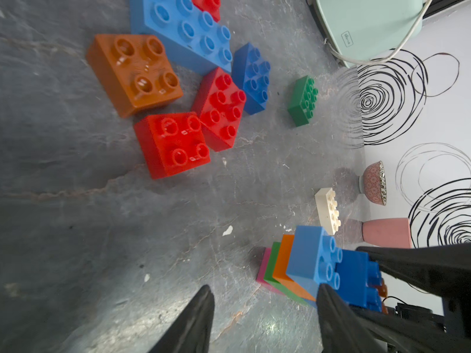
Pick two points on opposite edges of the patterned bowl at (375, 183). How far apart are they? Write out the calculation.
Real size: about 9.9 cm
Opposite edges: (372, 164), (375, 203)
Size in the image = sqrt((375 - 372)^2 + (203 - 164)^2) = 39 px
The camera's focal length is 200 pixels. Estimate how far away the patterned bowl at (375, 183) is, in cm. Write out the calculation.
Depth = focal length * real size / size in the image = 200 * 9.9 / 39 = 50.8 cm
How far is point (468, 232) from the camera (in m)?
0.561
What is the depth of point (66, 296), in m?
0.086
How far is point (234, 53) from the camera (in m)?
0.189
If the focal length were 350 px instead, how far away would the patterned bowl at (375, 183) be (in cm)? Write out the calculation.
Depth = focal length * real size / size in the image = 350 * 9.9 / 39 = 88.8 cm
